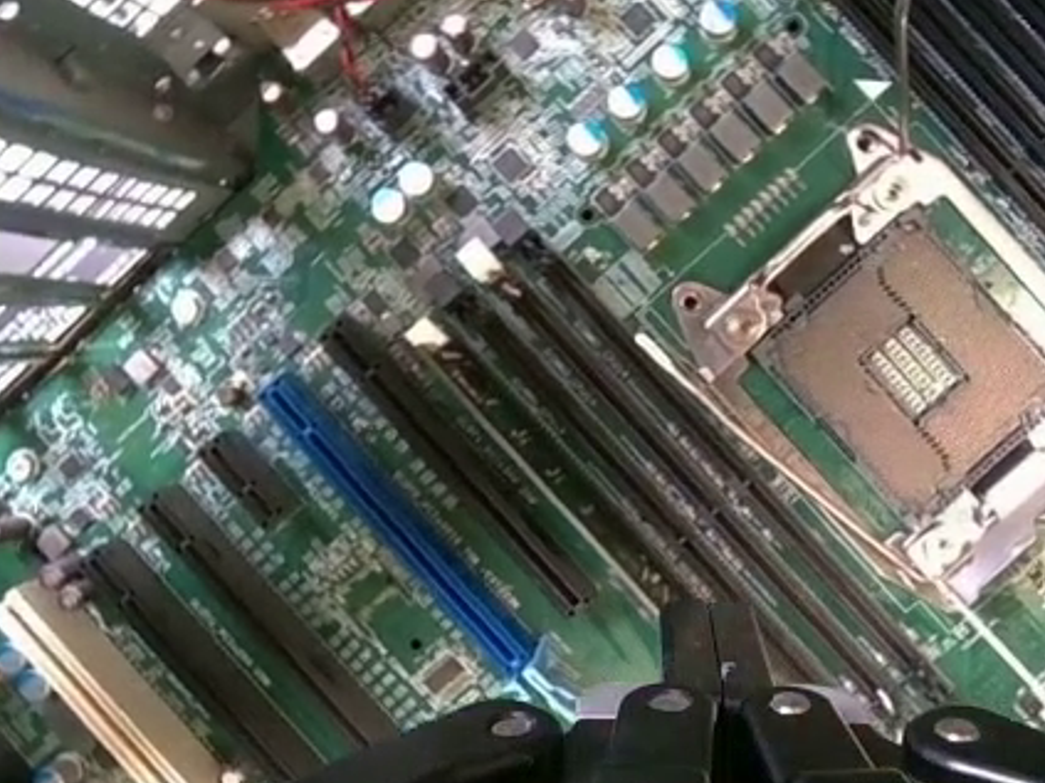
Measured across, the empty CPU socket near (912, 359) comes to 5.9 centimetres.
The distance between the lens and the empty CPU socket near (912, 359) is 23.2 centimetres.
